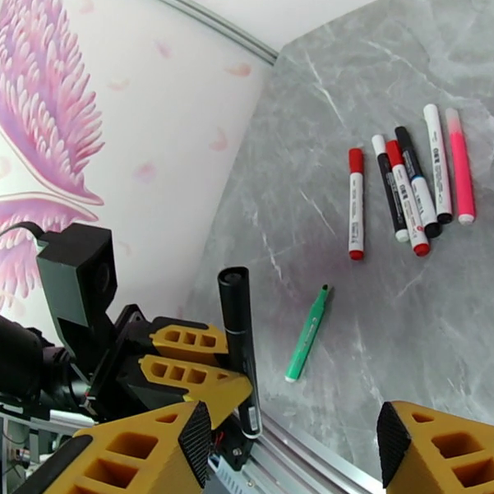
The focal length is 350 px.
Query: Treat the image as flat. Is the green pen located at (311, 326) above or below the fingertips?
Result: above
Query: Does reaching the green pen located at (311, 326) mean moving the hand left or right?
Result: right
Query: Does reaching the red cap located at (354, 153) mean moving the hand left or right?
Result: right
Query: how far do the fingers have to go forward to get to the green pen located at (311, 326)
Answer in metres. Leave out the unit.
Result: 0.250
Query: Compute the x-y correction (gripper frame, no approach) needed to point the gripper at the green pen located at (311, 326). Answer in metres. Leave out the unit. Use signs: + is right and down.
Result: (0.020, 0.179)
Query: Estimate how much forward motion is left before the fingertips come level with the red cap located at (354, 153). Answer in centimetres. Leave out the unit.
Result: 37.1
